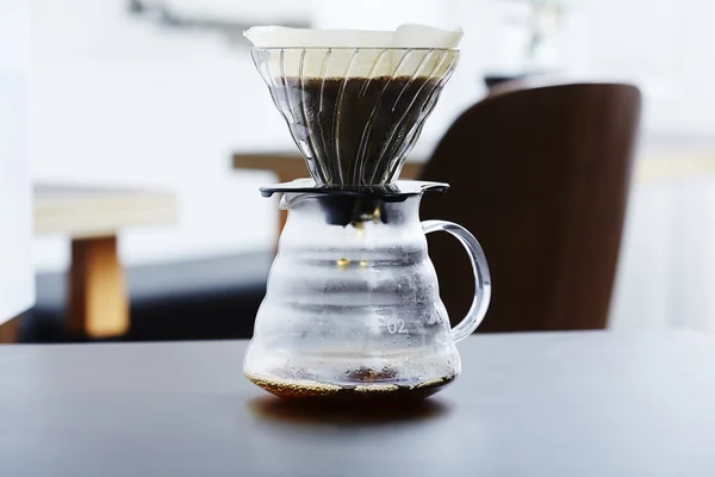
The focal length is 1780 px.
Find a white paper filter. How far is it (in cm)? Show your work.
Pixel: (355, 51)
Endpoints: (246, 35), (455, 51)
Size in pixels = √((455 - 246)² + (51 - 35)²) = 210 px
Real size ≈ 12.1 cm
Depth = focal length · real size / size in pixels = 1780 · 12.1 / 210 = 102.6 cm
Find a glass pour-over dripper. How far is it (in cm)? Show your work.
Pixel: (354, 105)
Endpoints: (278, 105), (435, 103)
Size in pixels = √((435 - 278)² + (105 - 103)²) = 157 px
Real size ≈ 9.2 cm
Depth = focal length · real size / size in pixels = 1780 · 9.2 / 157 = 104.3 cm
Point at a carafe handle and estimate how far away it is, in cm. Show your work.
Pixel: (478, 276)
Endpoints: (457, 224), (478, 324)
Size in pixels = √((478 - 457)² + (324 - 224)²) = 102 px
Real size ≈ 6.2 cm
Depth = focal length · real size / size in pixels = 1780 · 6.2 / 102 = 108.2 cm
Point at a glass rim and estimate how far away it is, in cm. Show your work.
Pixel: (349, 49)
Endpoints: (249, 49), (457, 49)
Size in pixels = 457 - 249 = 208 px
Real size ≈ 11.9 cm
Depth = focal length · real size / size in pixels = 1780 · 11.9 / 208 = 101.8 cm
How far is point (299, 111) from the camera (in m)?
1.05
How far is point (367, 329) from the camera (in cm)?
101.9
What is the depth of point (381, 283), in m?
1.03
